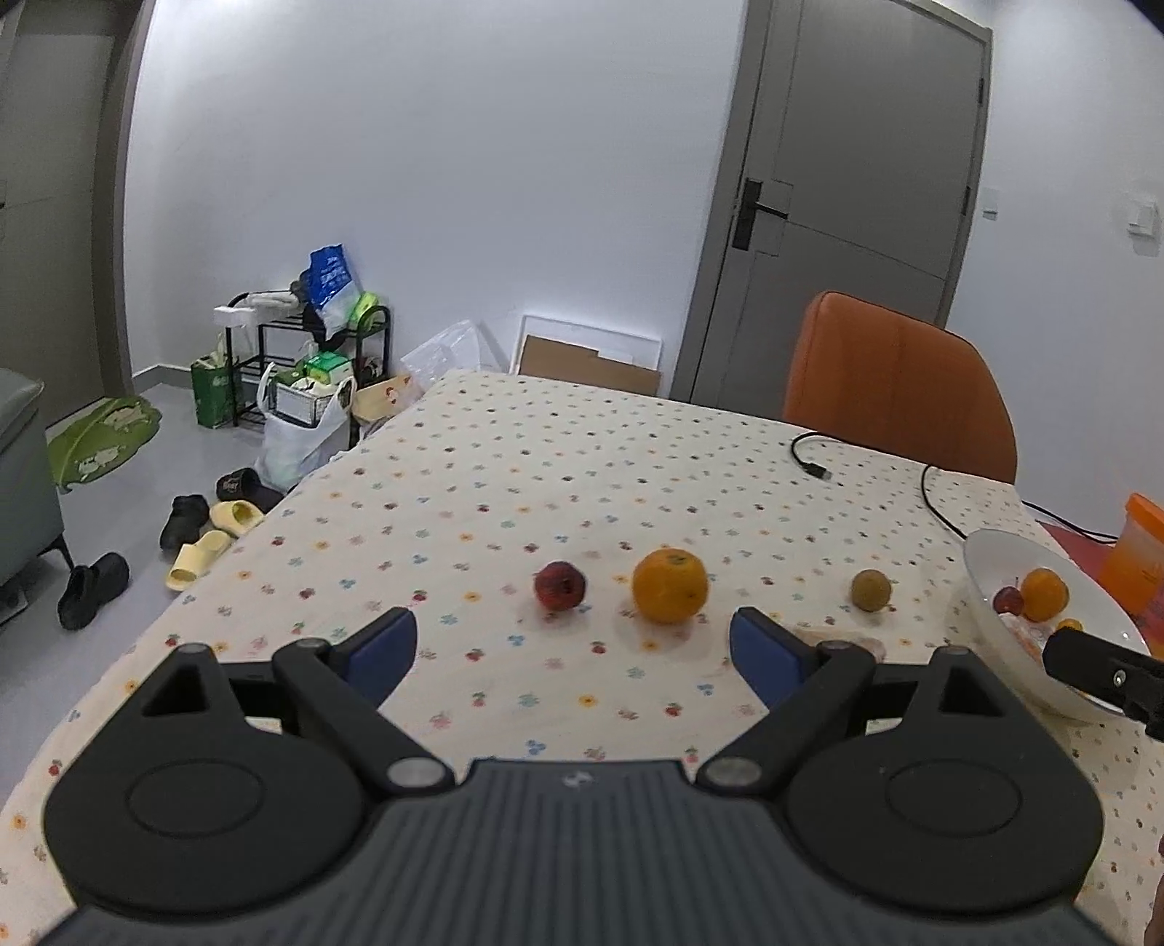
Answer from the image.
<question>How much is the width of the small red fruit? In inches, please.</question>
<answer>1.0 inches</answer>
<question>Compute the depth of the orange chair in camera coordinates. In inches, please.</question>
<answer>27.6 inches</answer>
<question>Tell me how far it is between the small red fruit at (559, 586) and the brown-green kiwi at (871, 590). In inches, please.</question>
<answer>7.5 inches</answer>
